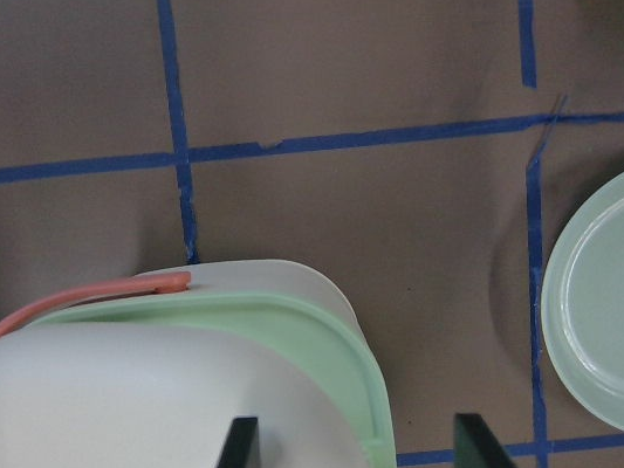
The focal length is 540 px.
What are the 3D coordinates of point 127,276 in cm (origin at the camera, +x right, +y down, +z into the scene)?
(-13.2, 3.1, 38.8)

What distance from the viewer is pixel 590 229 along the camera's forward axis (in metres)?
0.366

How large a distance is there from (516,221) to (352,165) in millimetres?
123

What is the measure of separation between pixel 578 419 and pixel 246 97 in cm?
33.6

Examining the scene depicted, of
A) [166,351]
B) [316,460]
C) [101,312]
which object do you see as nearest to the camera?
[316,460]

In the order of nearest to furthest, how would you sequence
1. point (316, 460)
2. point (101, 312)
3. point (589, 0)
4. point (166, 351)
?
point (316, 460)
point (166, 351)
point (101, 312)
point (589, 0)

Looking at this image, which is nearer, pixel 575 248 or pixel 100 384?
pixel 100 384

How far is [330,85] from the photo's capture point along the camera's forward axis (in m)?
0.371

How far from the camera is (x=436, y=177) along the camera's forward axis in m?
0.377

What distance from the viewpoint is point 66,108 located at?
0.375 metres

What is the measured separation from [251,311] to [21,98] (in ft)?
0.854

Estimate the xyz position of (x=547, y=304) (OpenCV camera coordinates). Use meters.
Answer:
(0.161, 0.048, 0.366)

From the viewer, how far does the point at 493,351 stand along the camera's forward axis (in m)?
0.391

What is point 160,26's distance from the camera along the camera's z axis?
368mm

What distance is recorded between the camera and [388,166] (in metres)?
0.377

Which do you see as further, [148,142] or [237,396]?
[148,142]

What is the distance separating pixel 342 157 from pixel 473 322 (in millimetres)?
152

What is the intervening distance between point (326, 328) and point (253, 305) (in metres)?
0.032

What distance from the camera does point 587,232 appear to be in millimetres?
366

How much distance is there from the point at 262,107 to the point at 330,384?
0.704 feet

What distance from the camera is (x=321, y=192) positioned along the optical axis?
0.380 meters

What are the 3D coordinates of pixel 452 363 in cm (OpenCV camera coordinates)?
(10.3, 9.4, 39.2)

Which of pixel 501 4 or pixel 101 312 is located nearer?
pixel 101 312
